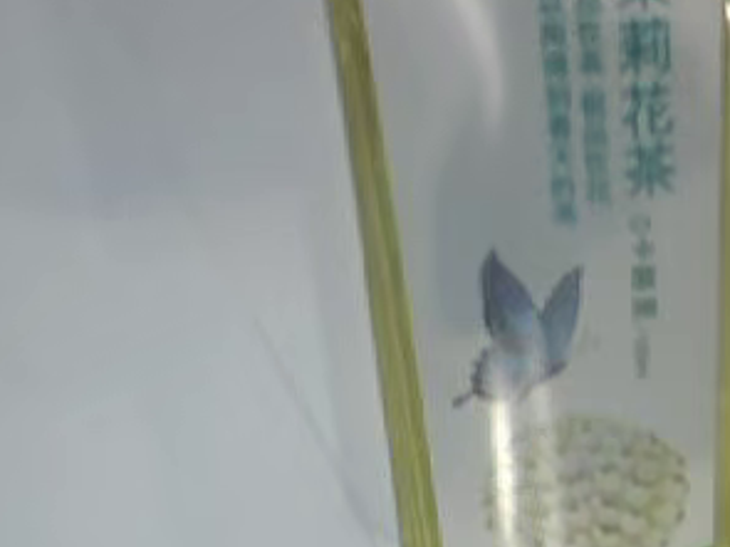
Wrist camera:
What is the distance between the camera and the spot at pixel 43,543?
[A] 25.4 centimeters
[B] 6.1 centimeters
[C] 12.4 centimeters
[A]
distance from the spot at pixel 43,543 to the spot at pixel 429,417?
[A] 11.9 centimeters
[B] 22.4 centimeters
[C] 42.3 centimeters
[A]
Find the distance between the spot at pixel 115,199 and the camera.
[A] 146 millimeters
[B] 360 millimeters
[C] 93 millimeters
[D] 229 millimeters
[D]
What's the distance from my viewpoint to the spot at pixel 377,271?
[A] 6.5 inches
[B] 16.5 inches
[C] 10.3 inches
[A]
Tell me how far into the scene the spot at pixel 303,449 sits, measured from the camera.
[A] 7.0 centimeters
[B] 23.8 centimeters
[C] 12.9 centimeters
[B]
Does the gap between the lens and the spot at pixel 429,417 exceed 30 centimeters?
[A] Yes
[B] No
[B]
